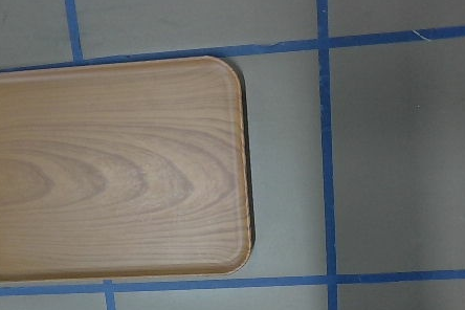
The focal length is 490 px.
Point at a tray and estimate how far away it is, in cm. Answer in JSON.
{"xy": [103, 170], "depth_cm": 51.0}
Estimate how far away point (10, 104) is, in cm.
50.4
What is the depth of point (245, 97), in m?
0.483
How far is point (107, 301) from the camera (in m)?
0.542
